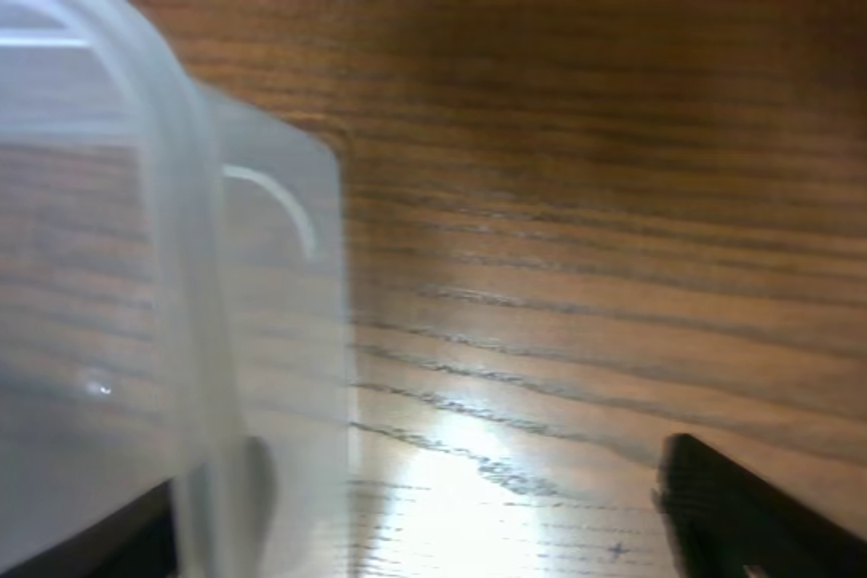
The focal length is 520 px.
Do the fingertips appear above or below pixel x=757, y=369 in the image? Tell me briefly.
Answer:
In the image, the fingertips are below pixel x=757, y=369.
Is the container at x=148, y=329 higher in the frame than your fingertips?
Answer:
Yes.
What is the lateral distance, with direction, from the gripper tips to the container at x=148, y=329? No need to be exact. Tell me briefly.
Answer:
Just about 0.10 meters to the left.
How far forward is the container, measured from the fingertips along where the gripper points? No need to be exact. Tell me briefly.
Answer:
Still 0.08 meters.
